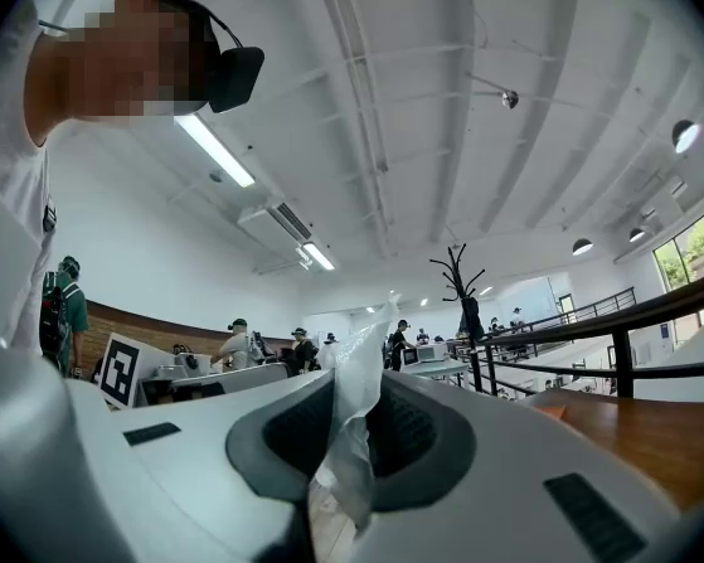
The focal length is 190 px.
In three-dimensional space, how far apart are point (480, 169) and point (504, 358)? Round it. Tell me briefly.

Roughly 539 cm in a straight line.

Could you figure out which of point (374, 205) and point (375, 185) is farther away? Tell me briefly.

Point (374, 205) lies farther out.

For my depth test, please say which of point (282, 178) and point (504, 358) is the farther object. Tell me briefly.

Point (504, 358) is farther.

